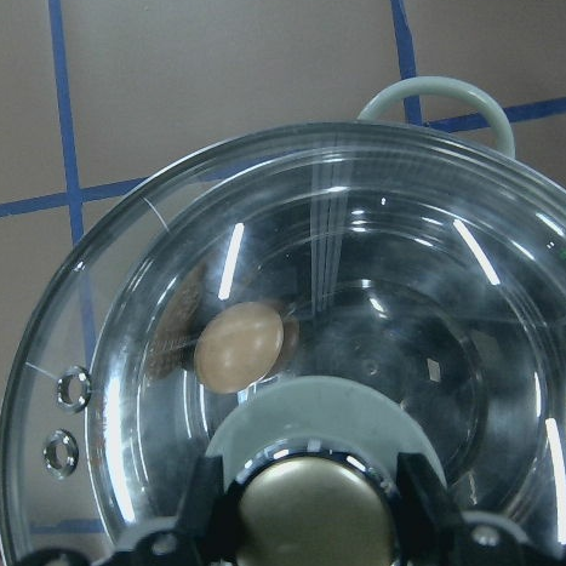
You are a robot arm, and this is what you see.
Getting the TCP in line with the lid located at [400, 261] takes 5.1 cm right and 5.9 cm up.
The end effector points straight at the smooth tan egg located at [241, 343] after shifting 2.6 cm left and 1.3 cm up.
The approach-axis offset between the TCP and the lid located at [400, 261] is 11.2 cm.
Along where the gripper points, the separation between its tips and the smooth tan egg located at [241, 343] is 14.4 cm.
